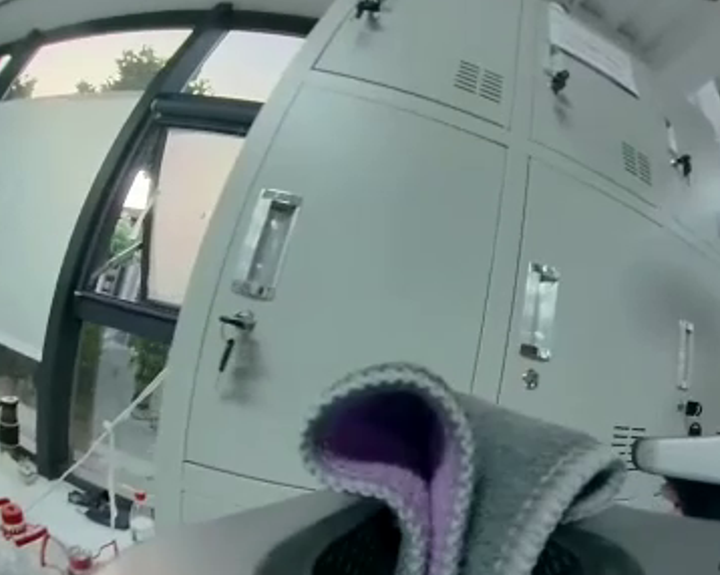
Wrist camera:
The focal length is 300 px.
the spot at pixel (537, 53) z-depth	39.4 centimetres
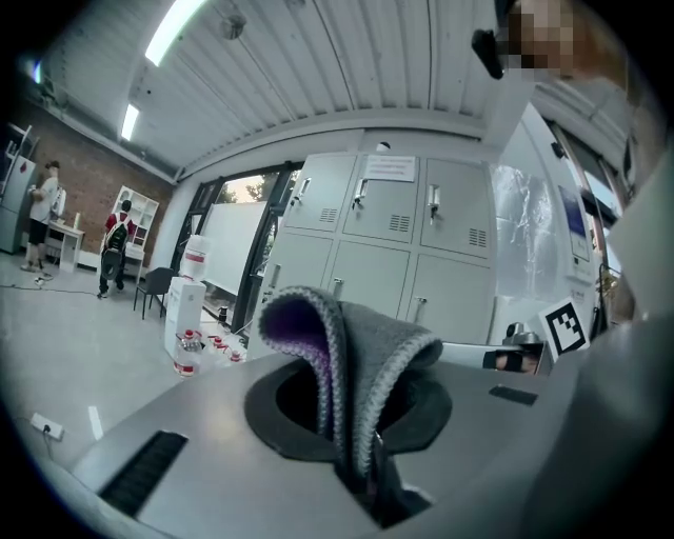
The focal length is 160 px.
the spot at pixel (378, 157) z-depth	63.7 centimetres
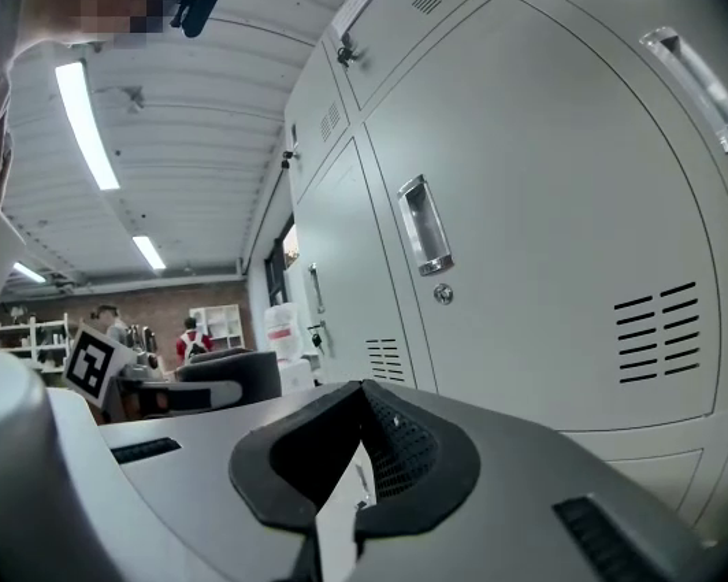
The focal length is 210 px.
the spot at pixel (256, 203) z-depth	248.8 centimetres
